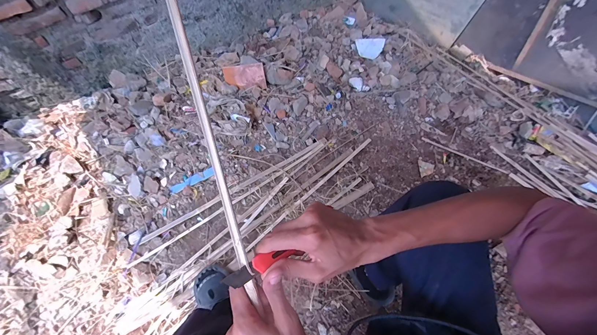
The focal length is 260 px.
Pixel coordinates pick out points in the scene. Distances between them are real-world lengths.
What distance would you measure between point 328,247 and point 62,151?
1364 millimetres

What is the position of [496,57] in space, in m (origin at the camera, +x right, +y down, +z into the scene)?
(0.936, -0.521, 1.226)

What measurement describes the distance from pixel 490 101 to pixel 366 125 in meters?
0.56

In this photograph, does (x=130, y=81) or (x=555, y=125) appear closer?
(x=555, y=125)

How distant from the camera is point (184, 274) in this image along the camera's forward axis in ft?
2.89

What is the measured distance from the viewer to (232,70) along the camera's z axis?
1261 millimetres

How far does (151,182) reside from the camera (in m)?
1.05

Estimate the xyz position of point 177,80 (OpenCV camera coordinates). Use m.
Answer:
(-0.626, -0.450, 1.341)

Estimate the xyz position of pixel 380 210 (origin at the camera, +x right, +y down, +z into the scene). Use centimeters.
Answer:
(31.0, 16.2, 97.8)

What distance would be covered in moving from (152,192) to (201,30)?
0.90 metres

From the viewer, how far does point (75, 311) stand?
2.864 ft

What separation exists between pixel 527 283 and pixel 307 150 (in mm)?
866

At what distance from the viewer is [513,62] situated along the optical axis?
46.58 inches

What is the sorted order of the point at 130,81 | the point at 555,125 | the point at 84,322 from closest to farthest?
the point at 84,322
the point at 555,125
the point at 130,81

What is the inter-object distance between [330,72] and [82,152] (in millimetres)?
1193

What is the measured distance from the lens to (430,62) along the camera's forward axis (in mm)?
1326

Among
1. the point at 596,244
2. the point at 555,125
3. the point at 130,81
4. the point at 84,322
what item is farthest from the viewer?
the point at 130,81

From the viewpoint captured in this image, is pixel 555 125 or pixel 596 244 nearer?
pixel 596 244

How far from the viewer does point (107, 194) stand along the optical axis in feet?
3.40

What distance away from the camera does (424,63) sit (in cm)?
132.7

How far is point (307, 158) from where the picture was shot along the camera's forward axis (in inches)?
43.89

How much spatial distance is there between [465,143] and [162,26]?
1527 mm

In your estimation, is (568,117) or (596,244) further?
(568,117)
